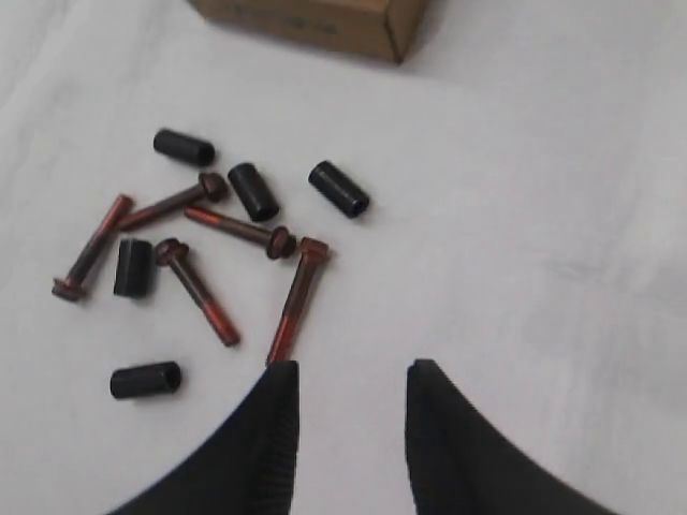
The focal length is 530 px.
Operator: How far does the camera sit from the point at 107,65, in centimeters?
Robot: 38.0 centimeters
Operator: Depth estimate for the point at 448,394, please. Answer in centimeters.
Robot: 9.7 centimeters
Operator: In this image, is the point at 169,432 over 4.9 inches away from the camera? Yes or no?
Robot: yes
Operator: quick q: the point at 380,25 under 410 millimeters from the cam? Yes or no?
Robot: yes
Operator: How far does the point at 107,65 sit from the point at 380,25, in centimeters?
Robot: 21.3 centimeters
